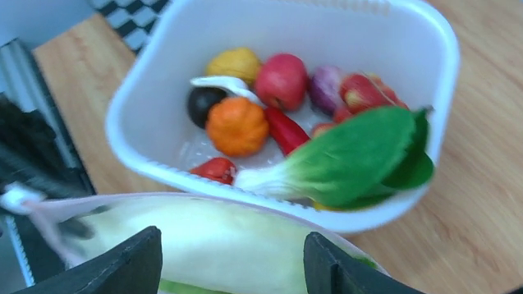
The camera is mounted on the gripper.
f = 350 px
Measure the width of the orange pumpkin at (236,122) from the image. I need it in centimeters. 8.2 cm
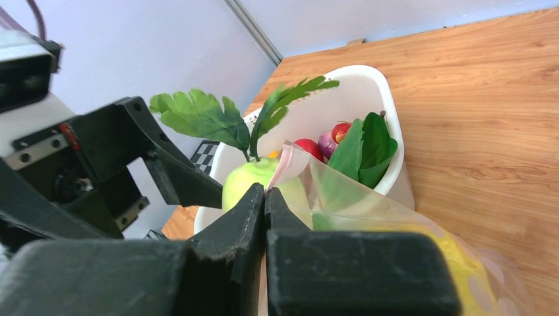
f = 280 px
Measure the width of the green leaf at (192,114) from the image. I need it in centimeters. 3.1 cm
